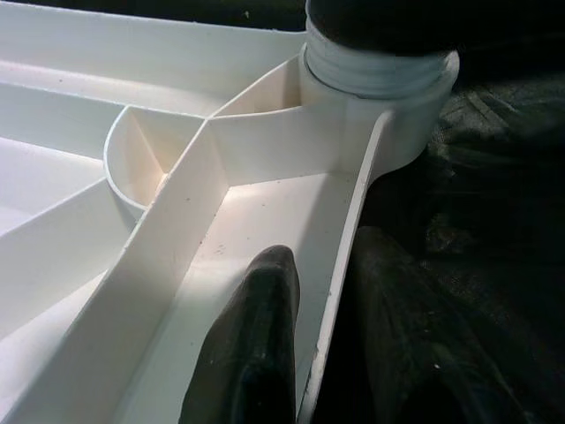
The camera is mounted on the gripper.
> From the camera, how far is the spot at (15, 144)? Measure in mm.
The spot at (15, 144) sits about 187 millimetres away.
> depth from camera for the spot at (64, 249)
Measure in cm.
Looks like 12.8 centimetres.
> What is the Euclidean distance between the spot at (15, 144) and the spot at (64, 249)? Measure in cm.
I get 9.9 centimetres.
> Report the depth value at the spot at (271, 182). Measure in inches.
Depth: 6.2 inches.
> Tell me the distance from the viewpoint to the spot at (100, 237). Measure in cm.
Roughly 13.5 centimetres from the viewpoint.
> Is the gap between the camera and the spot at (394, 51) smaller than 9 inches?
Yep
